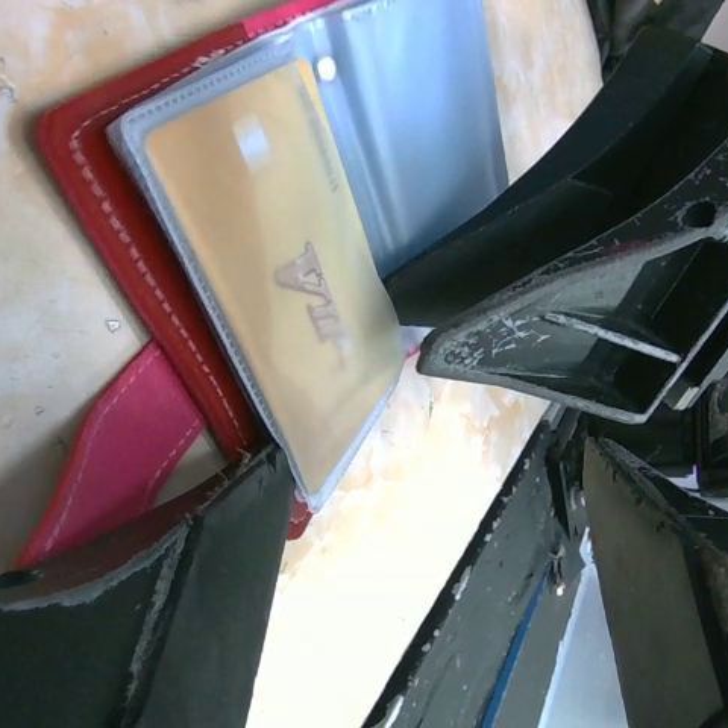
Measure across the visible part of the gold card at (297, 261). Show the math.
True size ≈ 8.5 cm
Edges: (221, 96), (370, 419)
Size in pixels = sqrt((370 - 221)^2 + (419 - 96)^2) = 356 px
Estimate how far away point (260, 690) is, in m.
0.149
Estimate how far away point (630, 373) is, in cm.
20.0
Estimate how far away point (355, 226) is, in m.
0.162
